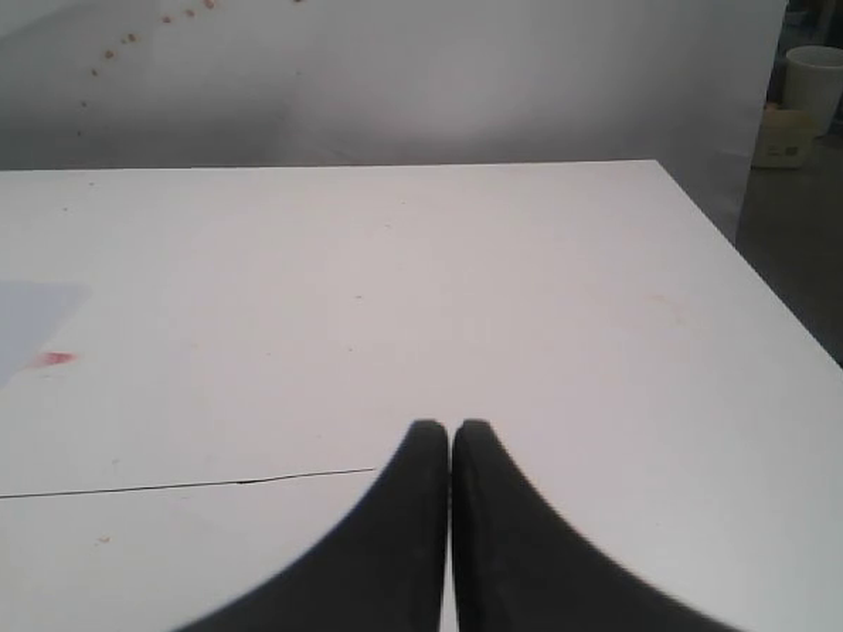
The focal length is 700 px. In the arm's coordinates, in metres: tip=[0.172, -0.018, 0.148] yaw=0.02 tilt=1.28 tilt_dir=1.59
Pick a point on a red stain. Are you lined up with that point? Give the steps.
Red stain: at (46, 360)
Spot straight below the gripper: below the picture
Gap right in the picture: about -0.229 m
Gap up in the picture: about 0.241 m
Picture right, in the arm's axes = (cos(yaw), sin(yaw)) = (cos(0.02), sin(0.02)) = (1.000, 0.020)
Picture up, in the arm's axes = (-sin(yaw), cos(yaw)) = (-0.020, 1.000)
Move = gap right * picture right + gap up * picture up = -0.229 * (1.000, 0.020) + 0.241 * (-0.020, 1.000) = (-0.234, 0.236) m
Target = tip + move = (0.172, -0.018) + (-0.234, 0.236) = (-0.062, 0.218) m
Length of the move = sqrt((-0.234)^2 + 0.236^2) = 0.332 m
Lined up (within 0.02 m)? 0.332 >= 0.02, so no
